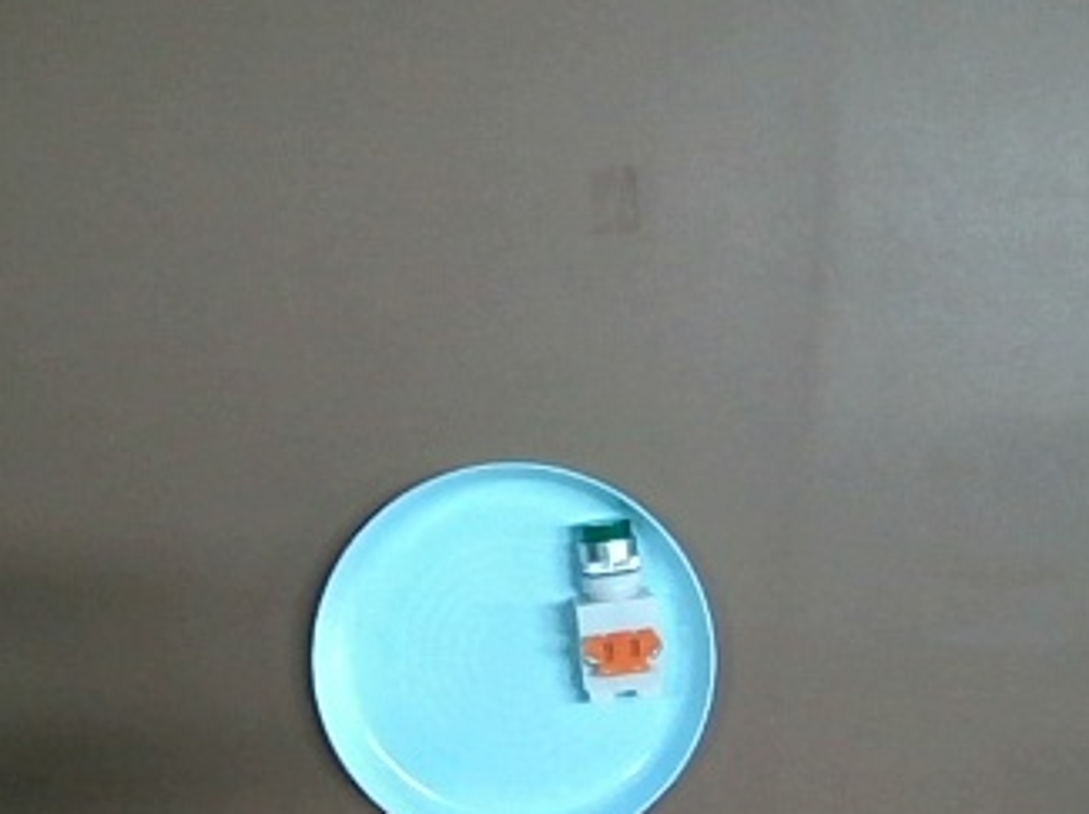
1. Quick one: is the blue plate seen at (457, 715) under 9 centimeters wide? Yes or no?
No
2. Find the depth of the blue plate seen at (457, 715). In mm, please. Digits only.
614
